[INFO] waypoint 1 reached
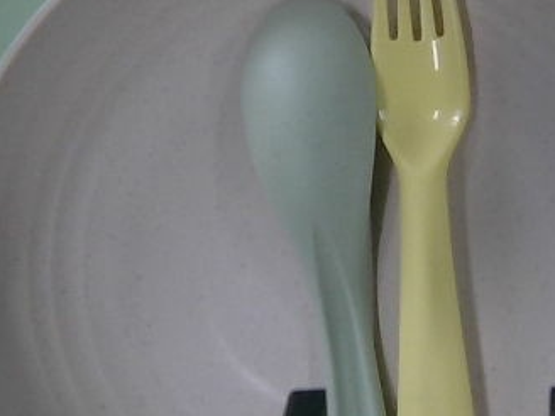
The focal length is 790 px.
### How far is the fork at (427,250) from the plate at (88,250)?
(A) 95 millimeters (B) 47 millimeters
A

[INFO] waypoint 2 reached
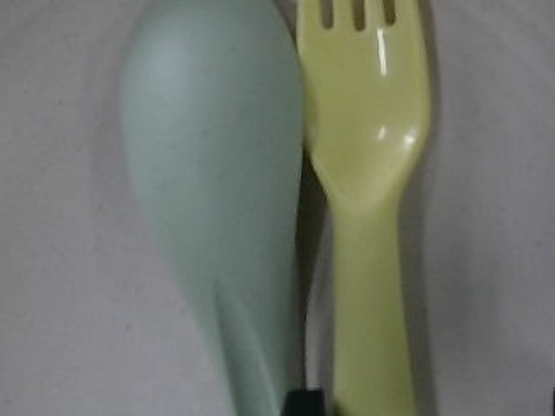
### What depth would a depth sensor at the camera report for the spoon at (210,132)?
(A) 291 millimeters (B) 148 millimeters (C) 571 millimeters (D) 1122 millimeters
B

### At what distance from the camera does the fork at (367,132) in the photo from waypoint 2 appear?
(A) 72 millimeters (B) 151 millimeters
B

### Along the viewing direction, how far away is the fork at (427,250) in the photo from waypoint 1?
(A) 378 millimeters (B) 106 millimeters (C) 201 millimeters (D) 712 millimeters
C

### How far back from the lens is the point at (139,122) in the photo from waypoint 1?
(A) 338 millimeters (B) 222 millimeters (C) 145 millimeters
B

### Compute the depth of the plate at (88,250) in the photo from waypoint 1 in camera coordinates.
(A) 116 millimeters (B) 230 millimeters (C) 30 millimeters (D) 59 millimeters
B

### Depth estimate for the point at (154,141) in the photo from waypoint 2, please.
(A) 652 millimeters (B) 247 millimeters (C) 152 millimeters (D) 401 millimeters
C

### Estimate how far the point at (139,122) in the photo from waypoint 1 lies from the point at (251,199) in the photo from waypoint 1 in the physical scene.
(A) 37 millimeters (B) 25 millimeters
A

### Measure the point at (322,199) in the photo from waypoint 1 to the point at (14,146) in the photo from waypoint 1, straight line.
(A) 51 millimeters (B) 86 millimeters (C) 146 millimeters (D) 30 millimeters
B

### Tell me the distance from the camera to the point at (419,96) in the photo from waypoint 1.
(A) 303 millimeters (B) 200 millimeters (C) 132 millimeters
B

